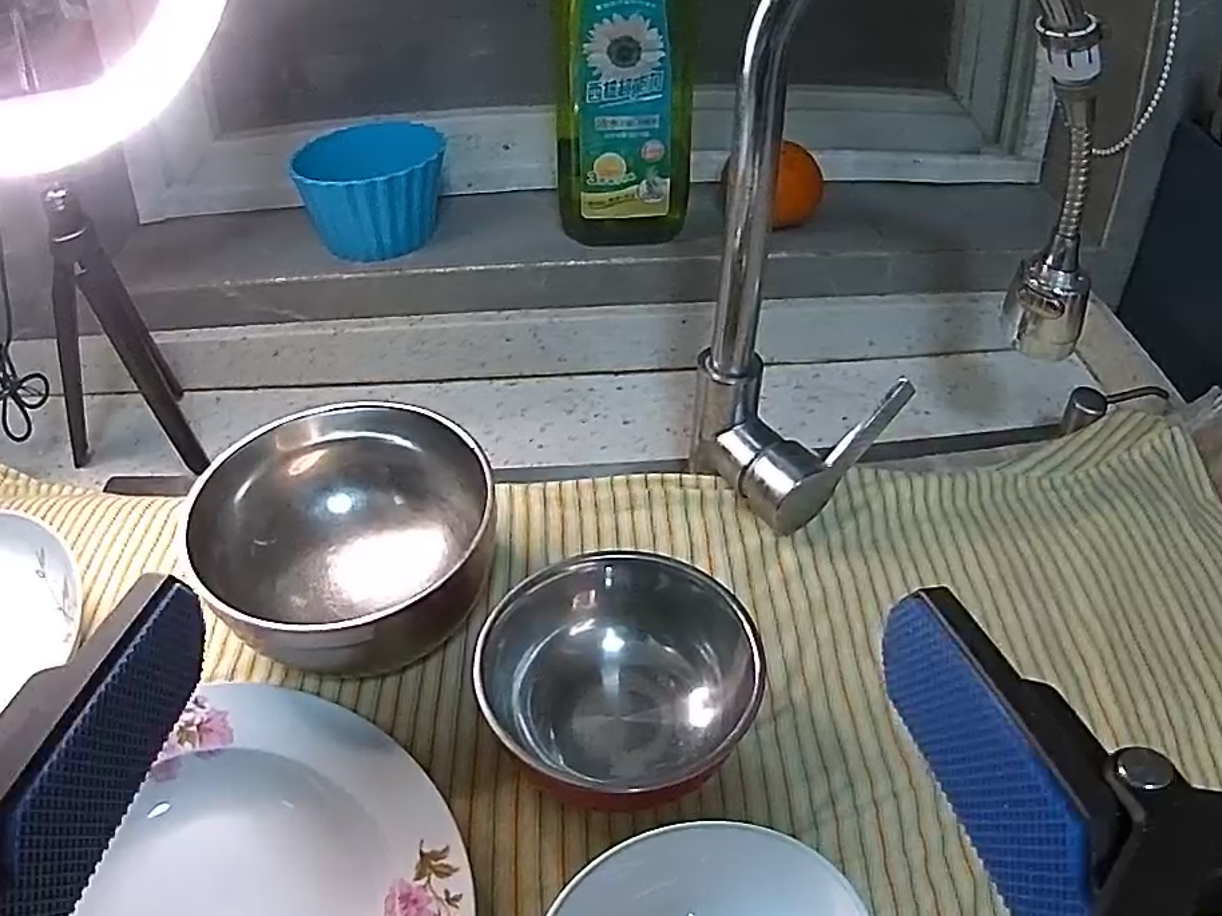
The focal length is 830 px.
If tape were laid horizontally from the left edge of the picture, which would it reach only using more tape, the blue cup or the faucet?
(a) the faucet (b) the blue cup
a
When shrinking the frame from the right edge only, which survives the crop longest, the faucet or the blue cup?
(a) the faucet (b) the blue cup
b
